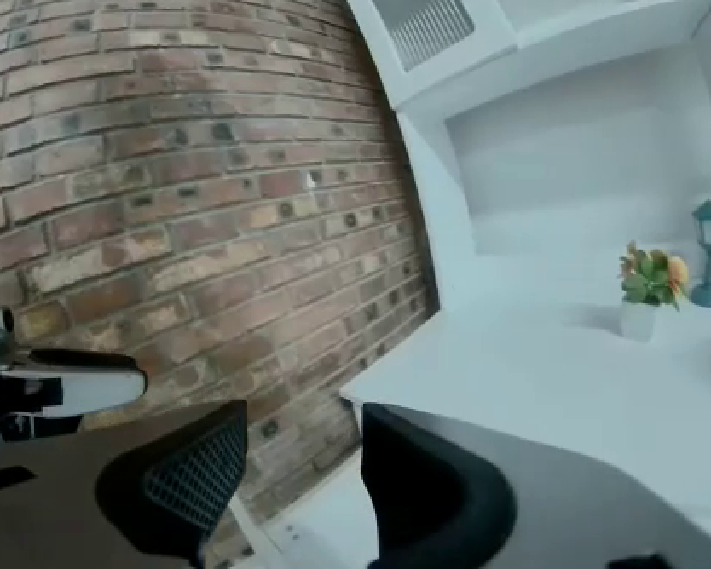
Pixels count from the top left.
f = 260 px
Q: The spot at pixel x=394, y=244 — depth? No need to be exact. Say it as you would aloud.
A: seventy-four centimetres
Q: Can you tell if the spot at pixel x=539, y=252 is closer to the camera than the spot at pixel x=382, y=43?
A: no
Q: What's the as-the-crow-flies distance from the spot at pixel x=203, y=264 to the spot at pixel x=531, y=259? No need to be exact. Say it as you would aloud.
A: seventy-nine centimetres
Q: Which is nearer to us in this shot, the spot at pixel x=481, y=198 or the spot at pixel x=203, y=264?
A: the spot at pixel x=203, y=264
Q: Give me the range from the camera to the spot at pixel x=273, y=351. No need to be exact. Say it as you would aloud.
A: forty-eight centimetres
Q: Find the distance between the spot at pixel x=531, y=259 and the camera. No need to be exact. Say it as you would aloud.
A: sixty-seven centimetres
